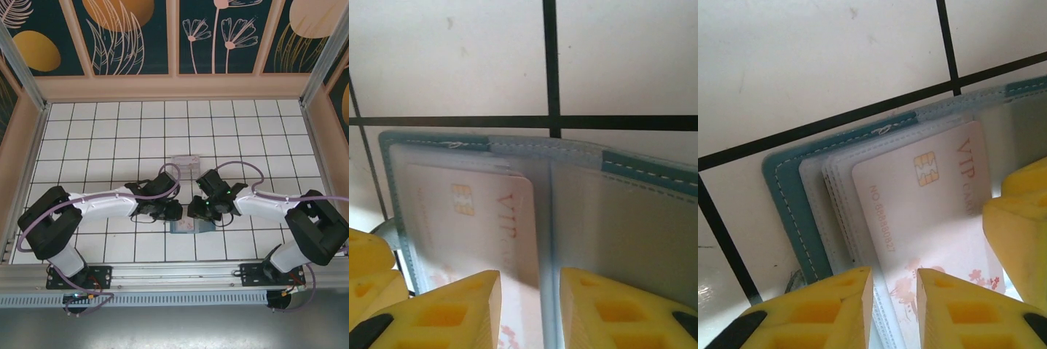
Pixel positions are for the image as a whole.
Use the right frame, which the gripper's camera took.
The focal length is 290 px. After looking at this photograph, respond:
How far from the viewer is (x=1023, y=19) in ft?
0.407

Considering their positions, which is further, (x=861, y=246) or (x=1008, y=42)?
(x=1008, y=42)

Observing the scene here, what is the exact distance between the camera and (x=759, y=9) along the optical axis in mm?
88

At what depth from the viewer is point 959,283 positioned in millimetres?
76

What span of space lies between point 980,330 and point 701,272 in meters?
0.087

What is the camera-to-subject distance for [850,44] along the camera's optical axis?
0.327 feet

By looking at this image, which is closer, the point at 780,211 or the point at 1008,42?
the point at 780,211

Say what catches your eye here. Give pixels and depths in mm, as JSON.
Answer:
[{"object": "card holder", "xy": [788, 197], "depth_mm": 99}, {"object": "white credit card", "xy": [929, 210], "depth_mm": 109}]

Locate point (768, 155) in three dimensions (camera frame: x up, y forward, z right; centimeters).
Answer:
(0.6, 9.7, -3.4)

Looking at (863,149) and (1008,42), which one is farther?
(1008,42)

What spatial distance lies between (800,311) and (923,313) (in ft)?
0.102

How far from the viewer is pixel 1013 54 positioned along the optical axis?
4.94 inches

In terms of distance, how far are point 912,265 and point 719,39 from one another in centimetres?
9.8

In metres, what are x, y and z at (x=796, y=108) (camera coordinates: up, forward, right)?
(0.022, 0.098, -0.025)

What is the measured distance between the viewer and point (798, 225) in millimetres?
101

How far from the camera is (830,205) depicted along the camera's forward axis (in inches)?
3.88

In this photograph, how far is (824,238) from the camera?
0.101m

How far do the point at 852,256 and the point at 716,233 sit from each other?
4.5 centimetres
